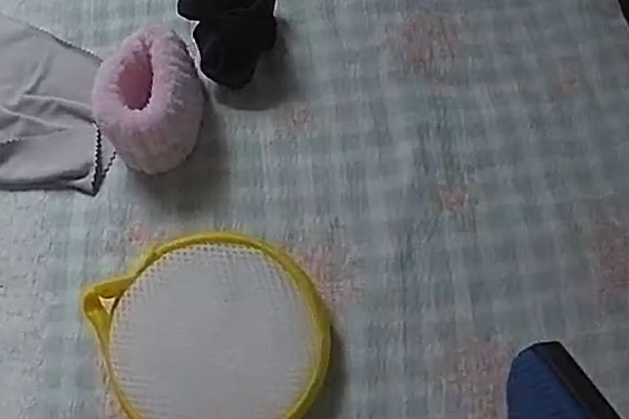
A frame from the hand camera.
Query: Which side edge of the frame is the pink scrunchie closest to: right or left?
Result: left
Query: If the camera wanted to lean toward the grey cloth at (10, 120), which way would it lean, right or left?
Result: left
